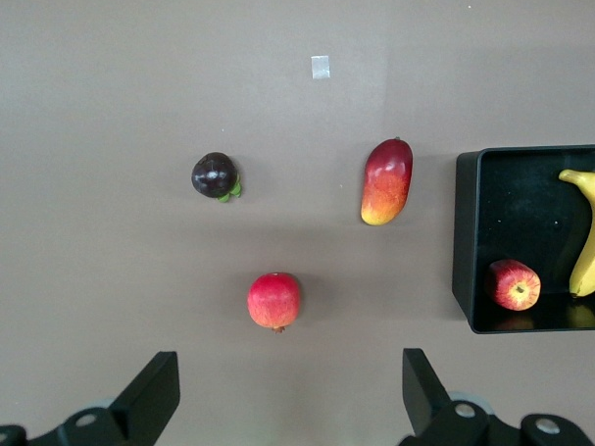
[INFO] the long red-and-yellow mango-like fruit located at (388, 164) sideways correction: 10.3 centimeters right
[INFO] the pomegranate located at (272, 294) sideways correction: 5.0 centimeters left
[INFO] Vertical fingertip aim correction toward the long red-and-yellow mango-like fruit located at (388, 164) (wrist cam): up
[INFO] approach-axis distance from the jaw tips to the pomegranate located at (272, 294): 35.3 centimeters
